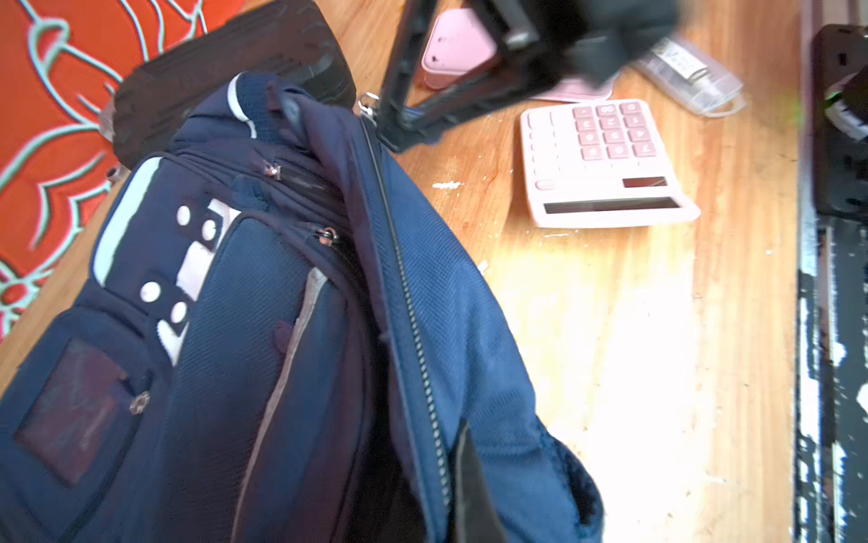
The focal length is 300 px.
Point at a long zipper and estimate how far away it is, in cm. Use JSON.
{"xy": [366, 121], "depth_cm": 13.5}
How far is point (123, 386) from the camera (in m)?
0.232
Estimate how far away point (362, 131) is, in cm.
13.1
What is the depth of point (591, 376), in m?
0.236
